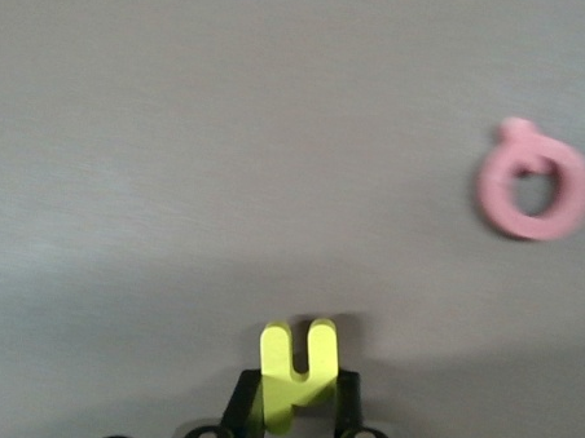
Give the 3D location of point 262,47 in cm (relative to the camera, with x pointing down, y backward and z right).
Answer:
(-5.8, -17.0, -1.0)

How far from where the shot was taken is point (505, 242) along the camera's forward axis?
0.159m

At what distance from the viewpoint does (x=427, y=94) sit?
0.162 meters

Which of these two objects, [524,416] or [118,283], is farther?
[118,283]

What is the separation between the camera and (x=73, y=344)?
7.14 inches

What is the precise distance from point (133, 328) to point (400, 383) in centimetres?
9.3

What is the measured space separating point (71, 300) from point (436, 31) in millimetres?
155

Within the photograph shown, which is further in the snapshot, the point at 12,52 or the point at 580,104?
the point at 12,52

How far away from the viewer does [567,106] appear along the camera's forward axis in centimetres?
15.5

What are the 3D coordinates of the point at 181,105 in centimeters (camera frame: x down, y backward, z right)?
(-3.9, -17.5, -3.7)

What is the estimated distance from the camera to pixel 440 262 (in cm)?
16.2

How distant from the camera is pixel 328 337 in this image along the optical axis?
14.7 cm

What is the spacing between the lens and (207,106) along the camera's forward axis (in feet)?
0.569

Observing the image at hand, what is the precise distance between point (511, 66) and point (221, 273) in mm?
118

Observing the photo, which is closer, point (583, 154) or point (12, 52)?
point (583, 154)

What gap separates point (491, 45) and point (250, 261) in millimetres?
107

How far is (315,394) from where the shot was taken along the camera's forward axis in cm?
14.8

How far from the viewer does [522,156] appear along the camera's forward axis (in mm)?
150

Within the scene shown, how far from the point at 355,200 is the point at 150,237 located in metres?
0.071

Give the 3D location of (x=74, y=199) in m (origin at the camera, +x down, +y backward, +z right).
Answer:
(-0.007, -0.181, -0.076)

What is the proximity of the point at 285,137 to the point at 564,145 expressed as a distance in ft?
0.290
